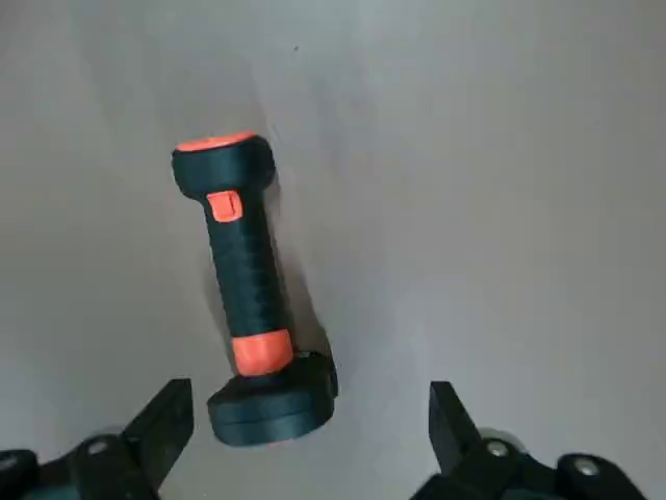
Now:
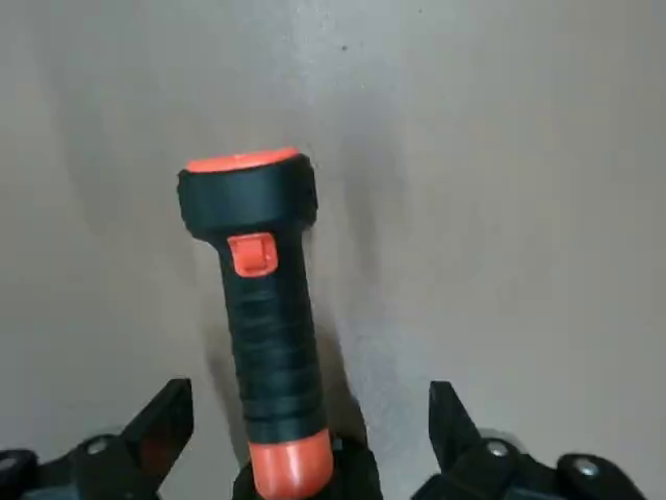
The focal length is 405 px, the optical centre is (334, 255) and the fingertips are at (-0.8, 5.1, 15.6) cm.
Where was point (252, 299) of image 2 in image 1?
[226, 237]
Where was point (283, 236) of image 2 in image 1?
[245, 193]
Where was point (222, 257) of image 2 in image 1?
[205, 208]
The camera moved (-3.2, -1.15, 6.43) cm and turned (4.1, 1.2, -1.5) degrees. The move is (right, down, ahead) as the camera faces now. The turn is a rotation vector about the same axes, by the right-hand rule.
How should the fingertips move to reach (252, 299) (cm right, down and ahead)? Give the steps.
Match in image 1: (226, 237)
Lens distortion: small
Without the rotation = (226, 237) rotated by (-4.1, -1.2, 1.5) degrees = (217, 263)
Parallax in y = 263 - 299 = -36 px
Pixels from centre = 263 - 255 = 8 px
Depth = (focal length × move down - pixels from centre × move ahead) / parallax = (405 × (-1.15) - 8 × 6.43) / (-36) = (-465.75 - 51.44) / (-36) = -517.19 / (-36) = 14.4 cm
Right of the camera = (x - centre x) × depth / focal length = (252 - 334) × 14.4 / 405 = -2.9 cm
Down from the camera = (y - centre y) × depth / focal length = (299 - 255) × 14.4 / 405 = 1.6 cm
From the fingertips = (right, down, depth) - fingertips = (-2.9, 1.6, 14.4) - (-0.8, 5.1, 15.6) = (-2.1, -3.5, -1.2) cm
Between the fingers? no
